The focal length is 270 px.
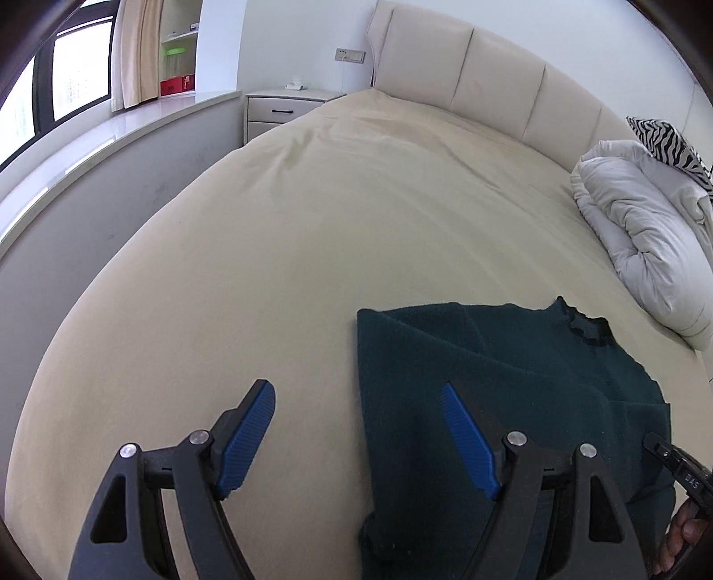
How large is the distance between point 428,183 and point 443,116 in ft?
3.123

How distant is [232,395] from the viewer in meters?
0.134

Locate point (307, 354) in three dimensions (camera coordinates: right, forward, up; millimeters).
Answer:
(-29, 160, -27)

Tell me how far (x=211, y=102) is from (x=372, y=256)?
1.355 metres

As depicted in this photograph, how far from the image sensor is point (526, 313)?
218 millimetres

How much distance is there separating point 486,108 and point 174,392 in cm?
161.3

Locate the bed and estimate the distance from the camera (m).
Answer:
[268, 246], 0.210 m

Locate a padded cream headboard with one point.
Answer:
(490,67)

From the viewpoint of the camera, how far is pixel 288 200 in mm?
259

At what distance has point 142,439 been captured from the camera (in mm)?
103

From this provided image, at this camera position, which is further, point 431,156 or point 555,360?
point 431,156

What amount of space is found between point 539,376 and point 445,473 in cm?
11.7

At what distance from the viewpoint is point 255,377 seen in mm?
143

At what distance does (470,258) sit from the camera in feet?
0.846

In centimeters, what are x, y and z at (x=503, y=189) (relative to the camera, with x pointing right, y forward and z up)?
(29.3, 45.2, 23.7)

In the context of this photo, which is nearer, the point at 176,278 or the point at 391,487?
the point at 391,487

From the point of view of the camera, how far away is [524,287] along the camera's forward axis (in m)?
0.253

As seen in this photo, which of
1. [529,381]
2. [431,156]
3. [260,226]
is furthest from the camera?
[431,156]

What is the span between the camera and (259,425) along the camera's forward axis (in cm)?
9.4
